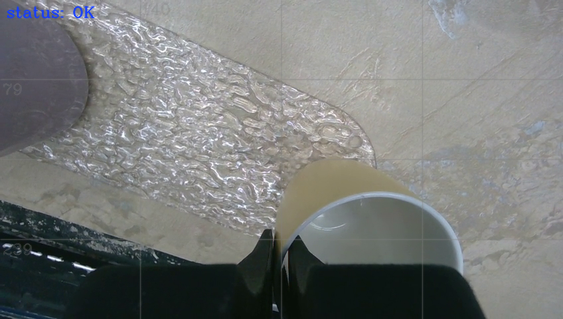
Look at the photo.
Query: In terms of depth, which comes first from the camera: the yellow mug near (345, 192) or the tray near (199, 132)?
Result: yellow mug
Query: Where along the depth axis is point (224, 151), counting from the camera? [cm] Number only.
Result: 21
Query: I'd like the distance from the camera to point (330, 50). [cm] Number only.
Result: 19
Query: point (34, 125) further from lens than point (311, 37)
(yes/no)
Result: No.
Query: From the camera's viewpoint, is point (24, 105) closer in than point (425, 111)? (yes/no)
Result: Yes.
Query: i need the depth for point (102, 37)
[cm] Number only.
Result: 18
